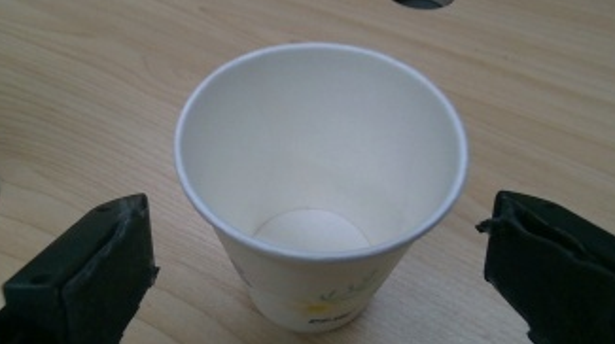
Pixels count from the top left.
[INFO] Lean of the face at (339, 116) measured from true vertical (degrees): 6
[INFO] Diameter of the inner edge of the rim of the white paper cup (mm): 66
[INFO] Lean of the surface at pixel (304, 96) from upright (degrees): 9
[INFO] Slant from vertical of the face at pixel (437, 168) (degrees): 7
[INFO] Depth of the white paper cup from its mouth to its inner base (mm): 82
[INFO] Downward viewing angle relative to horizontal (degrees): 52
